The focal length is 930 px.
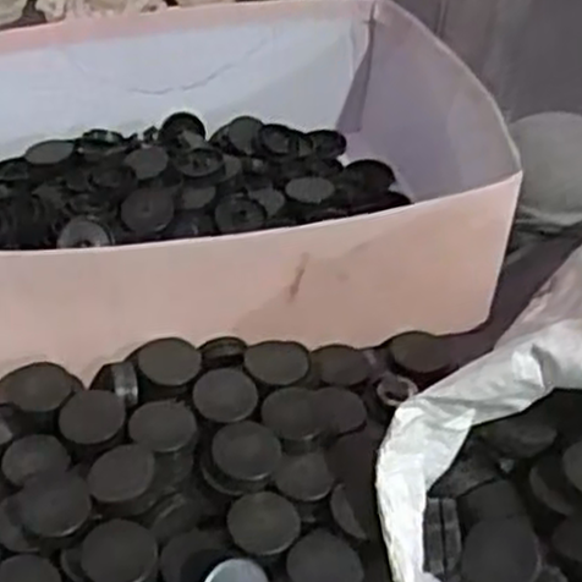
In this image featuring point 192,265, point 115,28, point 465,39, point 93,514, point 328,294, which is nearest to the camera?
point 93,514

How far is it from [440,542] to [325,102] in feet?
1.190

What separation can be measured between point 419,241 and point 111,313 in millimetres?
164

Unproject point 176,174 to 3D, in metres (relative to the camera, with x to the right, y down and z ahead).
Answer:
(-0.075, -0.076, 0.598)

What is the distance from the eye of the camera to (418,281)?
519 mm

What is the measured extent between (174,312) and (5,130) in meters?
0.241

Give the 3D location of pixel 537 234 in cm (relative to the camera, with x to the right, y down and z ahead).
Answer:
(16.2, -3.8, 64.2)

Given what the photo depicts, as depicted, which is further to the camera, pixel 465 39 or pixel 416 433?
pixel 465 39

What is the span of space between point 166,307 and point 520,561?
0.651 feet

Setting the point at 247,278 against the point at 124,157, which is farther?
the point at 124,157

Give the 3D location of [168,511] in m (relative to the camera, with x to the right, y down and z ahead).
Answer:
(-0.055, 0.098, 0.410)

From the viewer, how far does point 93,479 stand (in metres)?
0.414

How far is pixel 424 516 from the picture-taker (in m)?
0.427

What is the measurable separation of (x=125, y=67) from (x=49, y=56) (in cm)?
5.2

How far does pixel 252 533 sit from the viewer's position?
426 millimetres

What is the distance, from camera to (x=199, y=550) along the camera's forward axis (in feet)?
1.393

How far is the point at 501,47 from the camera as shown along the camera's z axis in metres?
0.675

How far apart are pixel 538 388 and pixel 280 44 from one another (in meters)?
0.339

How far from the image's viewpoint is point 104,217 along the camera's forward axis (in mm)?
553

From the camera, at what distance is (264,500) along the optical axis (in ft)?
1.411

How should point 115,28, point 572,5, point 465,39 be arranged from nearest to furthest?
point 115,28
point 465,39
point 572,5

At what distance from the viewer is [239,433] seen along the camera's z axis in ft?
1.461

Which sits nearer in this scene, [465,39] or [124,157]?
[124,157]
